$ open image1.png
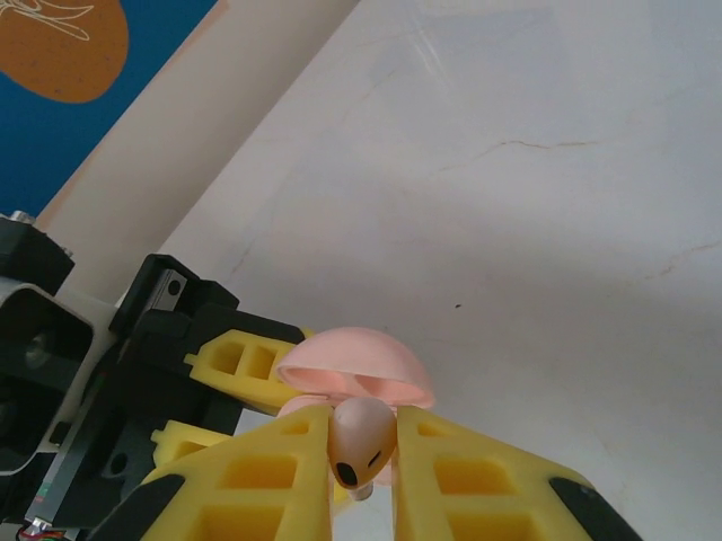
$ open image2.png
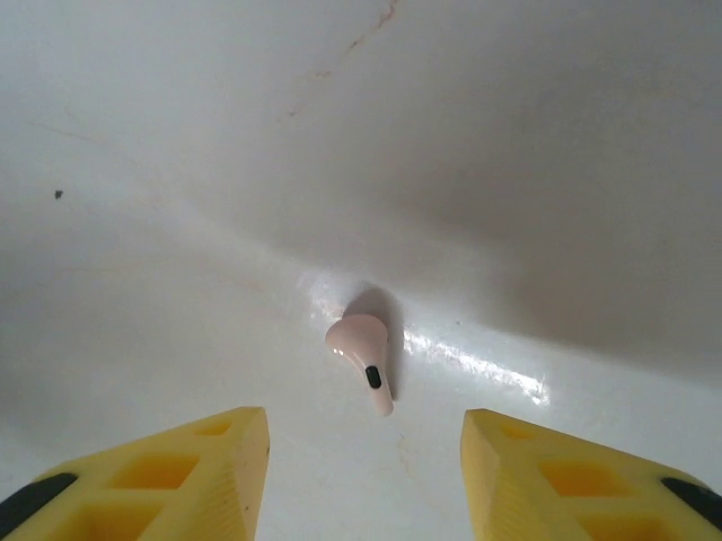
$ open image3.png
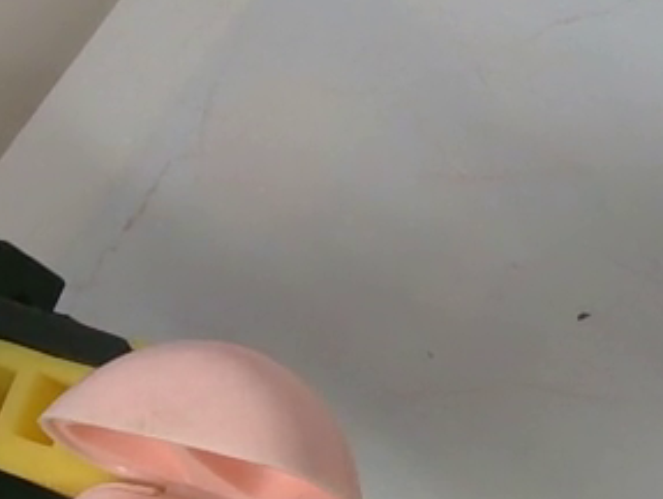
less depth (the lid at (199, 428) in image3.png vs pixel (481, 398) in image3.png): the lid at (199, 428) in image3.png
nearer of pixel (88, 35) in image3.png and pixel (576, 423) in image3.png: pixel (576, 423) in image3.png
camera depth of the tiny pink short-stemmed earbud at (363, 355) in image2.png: 0.118 m
